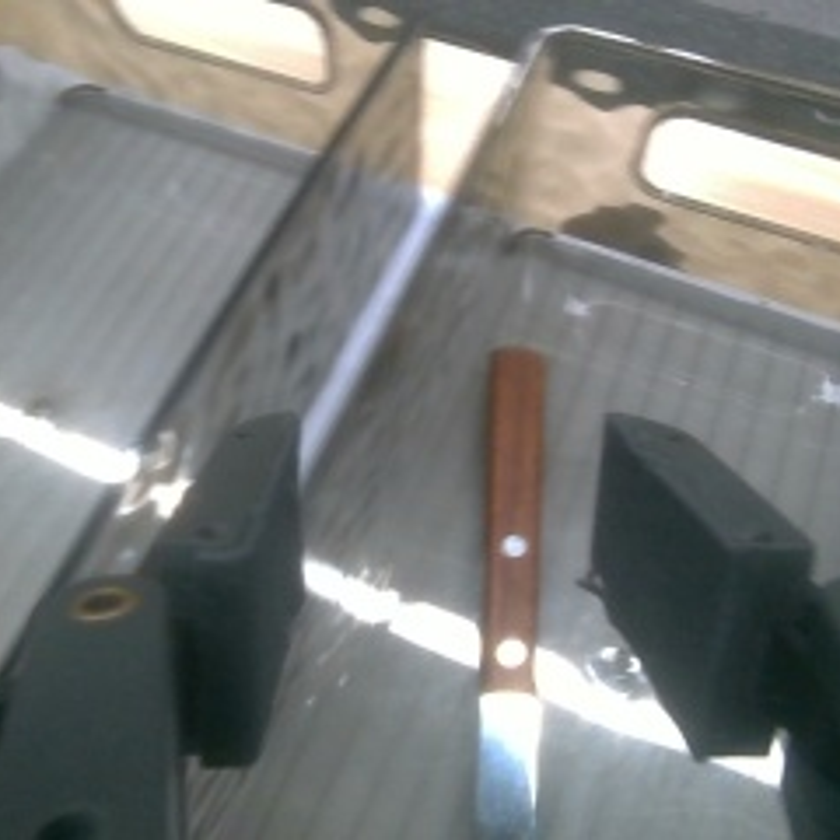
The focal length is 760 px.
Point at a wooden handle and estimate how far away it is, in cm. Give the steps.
Position in the image: (519, 365)
Opposite edges: (507, 688), (519, 349)
Apparent span = √((519 - 507)² + (688 - 349)²) = 339 px
Real span ≈ 9.3 cm
Depth = focal length · real span / apparent span = 760 · 9.3 / 339 = 20.8 cm
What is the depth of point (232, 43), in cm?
25.3
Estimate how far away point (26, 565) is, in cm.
21.3
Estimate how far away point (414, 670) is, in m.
0.197
